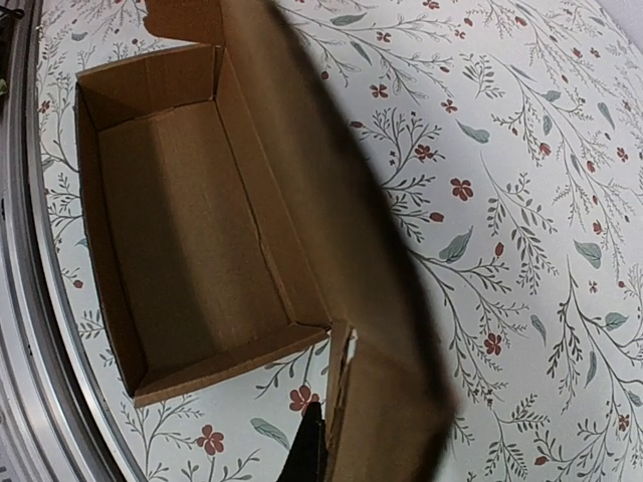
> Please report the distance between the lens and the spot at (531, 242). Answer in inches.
~8.3 inches
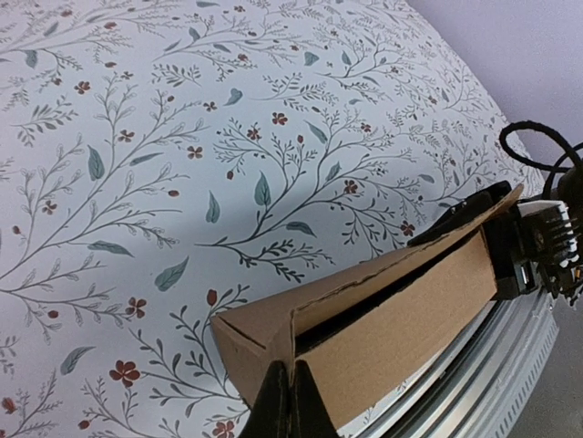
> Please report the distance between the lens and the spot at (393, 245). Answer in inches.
~11.2 inches
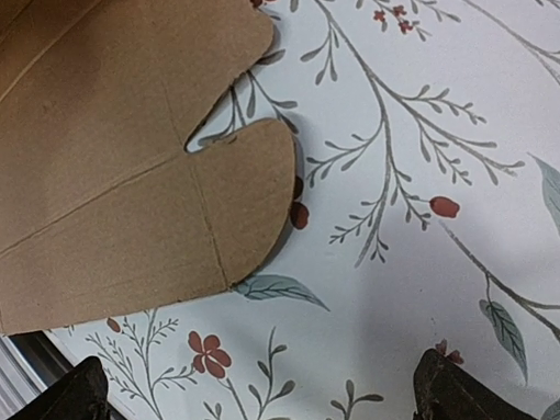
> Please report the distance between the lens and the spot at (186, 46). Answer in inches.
~4.8 inches
